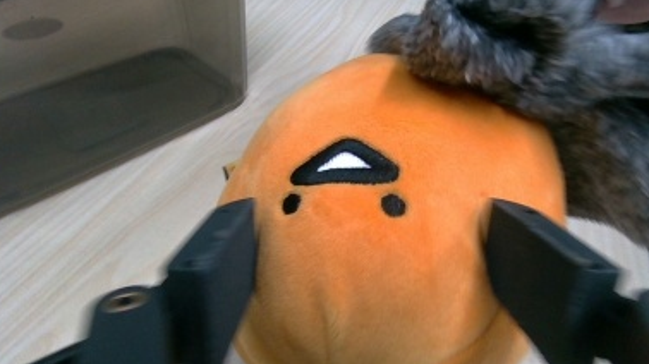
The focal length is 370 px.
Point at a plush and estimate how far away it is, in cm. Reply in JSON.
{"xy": [423, 133], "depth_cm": 9.4}
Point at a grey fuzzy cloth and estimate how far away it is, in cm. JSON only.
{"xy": [524, 47], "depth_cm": 10.5}
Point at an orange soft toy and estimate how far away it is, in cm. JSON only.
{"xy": [380, 160], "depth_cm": 9.1}
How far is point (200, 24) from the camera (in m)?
0.282
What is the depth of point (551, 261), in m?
0.070
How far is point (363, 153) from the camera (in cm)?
9.3
